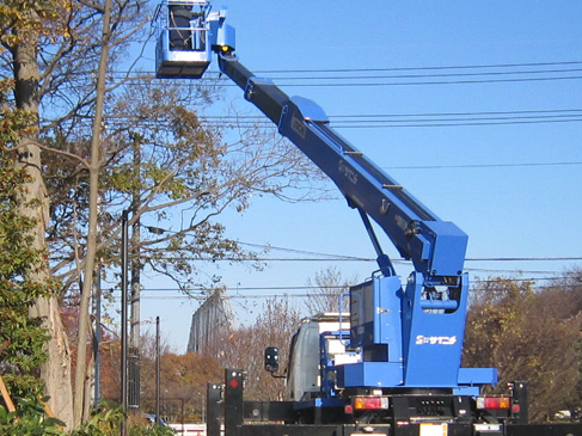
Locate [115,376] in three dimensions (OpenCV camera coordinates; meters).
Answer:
(-7.15, 6.47, 40.45)

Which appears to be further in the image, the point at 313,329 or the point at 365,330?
the point at 313,329

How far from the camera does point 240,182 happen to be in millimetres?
23460

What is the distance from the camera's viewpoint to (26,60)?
16856 millimetres

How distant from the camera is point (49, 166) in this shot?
879 inches

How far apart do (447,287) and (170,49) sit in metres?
6.47

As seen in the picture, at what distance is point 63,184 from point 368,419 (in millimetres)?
12813

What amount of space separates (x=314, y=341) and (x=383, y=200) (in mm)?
4444

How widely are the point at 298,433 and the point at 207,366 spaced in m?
56.4

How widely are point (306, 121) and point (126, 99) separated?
28.2ft

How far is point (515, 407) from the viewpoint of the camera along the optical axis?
12.4 m

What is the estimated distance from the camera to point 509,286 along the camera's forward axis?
37.2 metres

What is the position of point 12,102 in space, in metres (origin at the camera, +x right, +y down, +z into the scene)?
(-4.70, -1.95, 16.48)

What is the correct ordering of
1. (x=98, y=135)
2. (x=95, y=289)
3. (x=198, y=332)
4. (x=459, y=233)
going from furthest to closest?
(x=198, y=332) → (x=95, y=289) → (x=98, y=135) → (x=459, y=233)

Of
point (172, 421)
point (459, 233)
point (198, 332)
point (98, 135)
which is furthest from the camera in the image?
point (198, 332)

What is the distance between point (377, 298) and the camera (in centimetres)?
1217

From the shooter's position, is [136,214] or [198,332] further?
[198,332]

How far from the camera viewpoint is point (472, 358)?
38.8 meters

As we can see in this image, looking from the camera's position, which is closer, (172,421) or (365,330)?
(365,330)

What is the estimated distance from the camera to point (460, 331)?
12.0 m

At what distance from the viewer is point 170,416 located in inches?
1747

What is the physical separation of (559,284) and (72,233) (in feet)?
108

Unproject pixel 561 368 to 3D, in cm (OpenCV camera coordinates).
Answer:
(1148, 639, 4369)
